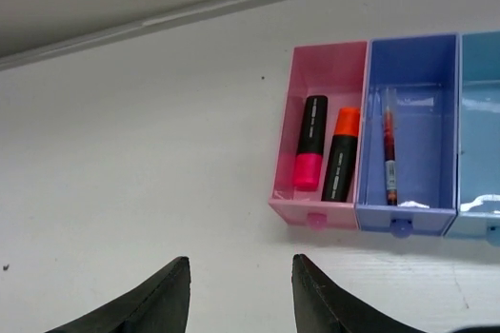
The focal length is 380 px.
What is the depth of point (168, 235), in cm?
43.4
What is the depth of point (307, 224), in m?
0.379
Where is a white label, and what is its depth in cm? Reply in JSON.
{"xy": [390, 165], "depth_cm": 36.4}
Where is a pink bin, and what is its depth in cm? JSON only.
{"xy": [330, 69], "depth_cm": 38.6}
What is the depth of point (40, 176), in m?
0.529
